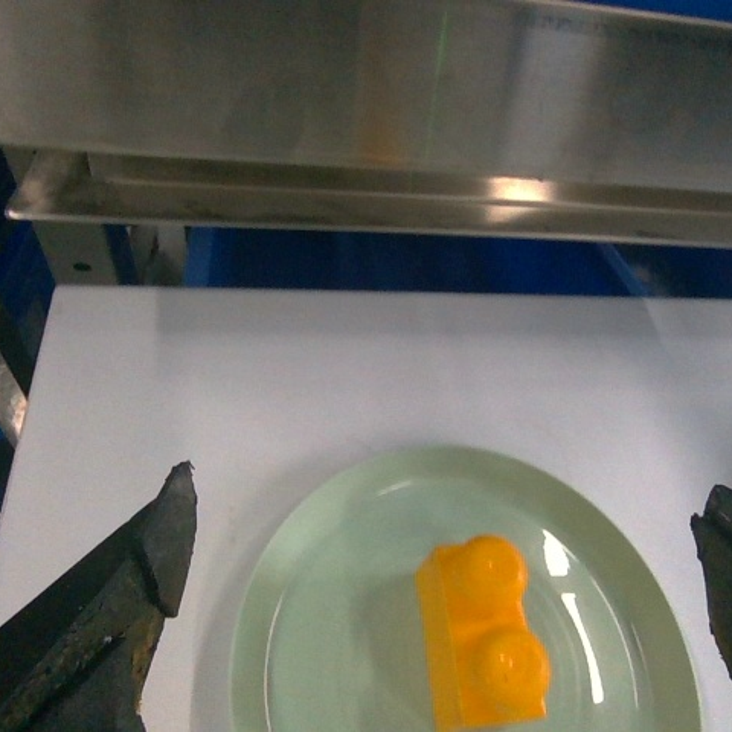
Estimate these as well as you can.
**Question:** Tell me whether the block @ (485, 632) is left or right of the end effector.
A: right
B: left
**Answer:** A

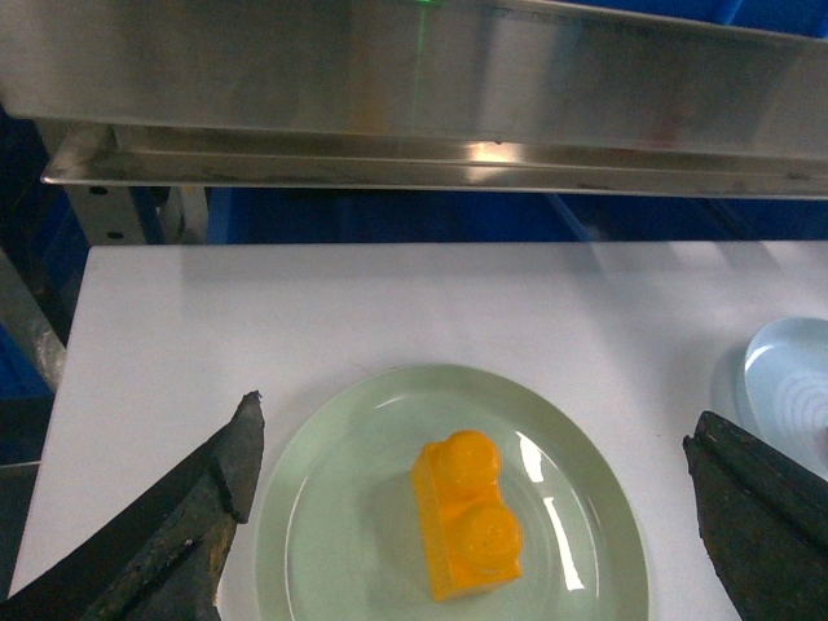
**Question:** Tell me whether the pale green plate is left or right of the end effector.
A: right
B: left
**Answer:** B

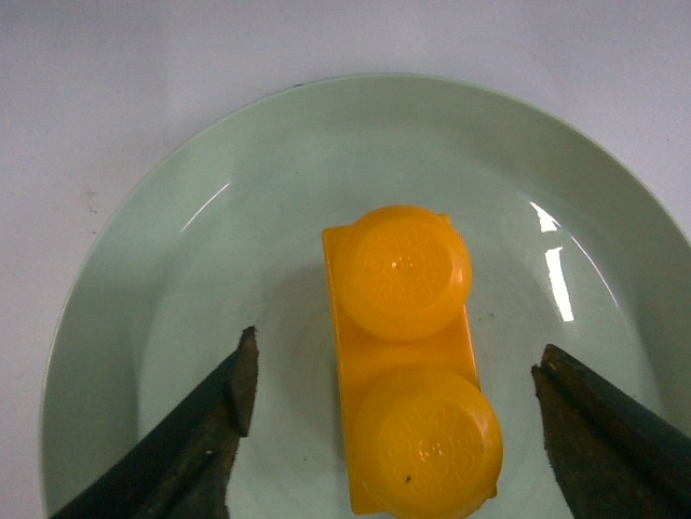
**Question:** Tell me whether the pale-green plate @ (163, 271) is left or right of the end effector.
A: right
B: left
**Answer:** B

